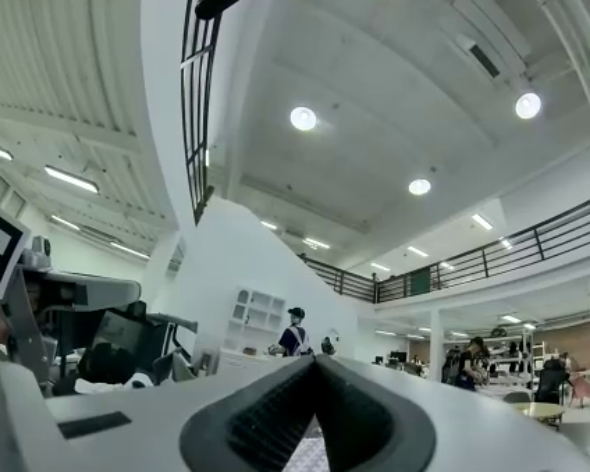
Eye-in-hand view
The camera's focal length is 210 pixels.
The distance between the camera and point (347, 373) comes out to 8 cm.
The distance between the camera and point (173, 99) comes out to 222 cm.
The distance between the camera and point (362, 184) comes out to 561 cm.
The distance between the camera and point (352, 135) comes out to 460 cm.
